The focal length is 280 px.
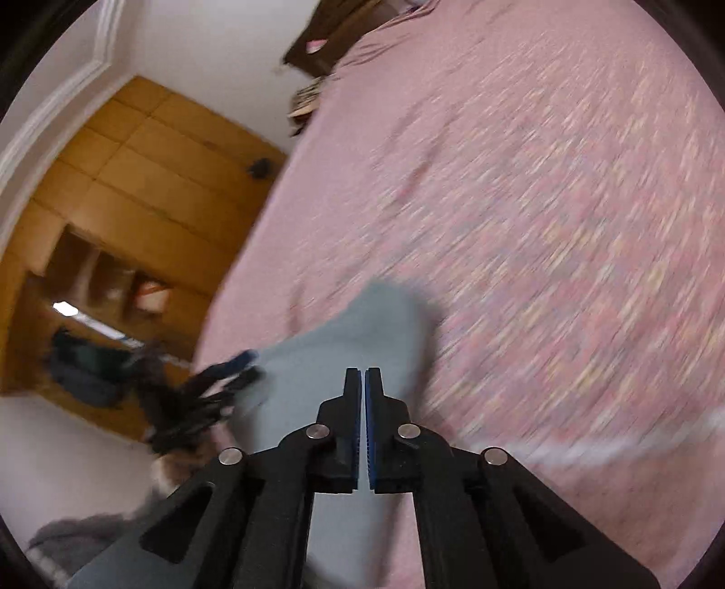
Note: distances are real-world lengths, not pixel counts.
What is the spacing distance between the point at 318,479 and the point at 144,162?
2656 mm

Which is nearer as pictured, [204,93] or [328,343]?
[328,343]

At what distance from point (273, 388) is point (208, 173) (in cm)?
243.4

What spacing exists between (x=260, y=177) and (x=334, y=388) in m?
2.59

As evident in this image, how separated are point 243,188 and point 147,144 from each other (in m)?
1.07

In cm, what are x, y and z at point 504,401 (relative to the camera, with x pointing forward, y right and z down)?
(12.2, 7.3, 4.9)

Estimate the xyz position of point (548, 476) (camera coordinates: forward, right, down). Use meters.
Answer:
(0.087, 0.085, 0.077)

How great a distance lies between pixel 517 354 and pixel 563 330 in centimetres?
2.8

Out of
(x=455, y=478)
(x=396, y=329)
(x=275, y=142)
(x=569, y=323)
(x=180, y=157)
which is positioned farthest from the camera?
(x=275, y=142)

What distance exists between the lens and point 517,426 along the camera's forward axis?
4.36 inches

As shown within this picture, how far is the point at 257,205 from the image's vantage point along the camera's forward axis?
2.27m

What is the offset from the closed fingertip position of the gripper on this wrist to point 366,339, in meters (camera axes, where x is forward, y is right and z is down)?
(0.093, 0.003, -0.010)

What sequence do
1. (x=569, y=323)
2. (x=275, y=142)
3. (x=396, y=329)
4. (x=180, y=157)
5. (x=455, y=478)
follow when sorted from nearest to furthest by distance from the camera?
(x=455, y=478)
(x=569, y=323)
(x=396, y=329)
(x=180, y=157)
(x=275, y=142)

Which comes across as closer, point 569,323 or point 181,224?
point 569,323

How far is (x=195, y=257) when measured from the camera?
1.92 metres

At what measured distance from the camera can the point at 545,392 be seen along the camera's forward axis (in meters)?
0.11

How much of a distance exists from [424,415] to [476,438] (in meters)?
0.04

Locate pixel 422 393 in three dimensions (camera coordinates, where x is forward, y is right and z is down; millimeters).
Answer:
(167, 39, 55)

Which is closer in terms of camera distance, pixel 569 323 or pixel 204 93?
pixel 569 323

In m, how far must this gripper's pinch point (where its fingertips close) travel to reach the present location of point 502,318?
0.08

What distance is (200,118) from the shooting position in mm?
1879

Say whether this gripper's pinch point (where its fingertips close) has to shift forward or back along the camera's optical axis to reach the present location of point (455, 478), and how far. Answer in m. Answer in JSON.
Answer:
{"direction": "back", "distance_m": 0.070}

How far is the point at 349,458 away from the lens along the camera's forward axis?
75 mm

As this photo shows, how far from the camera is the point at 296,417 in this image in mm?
242

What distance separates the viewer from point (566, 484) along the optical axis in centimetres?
7.8

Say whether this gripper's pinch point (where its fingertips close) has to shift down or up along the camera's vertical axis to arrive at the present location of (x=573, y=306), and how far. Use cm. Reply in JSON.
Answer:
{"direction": "up", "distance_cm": 3.7}

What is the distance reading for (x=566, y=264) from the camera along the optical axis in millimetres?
119
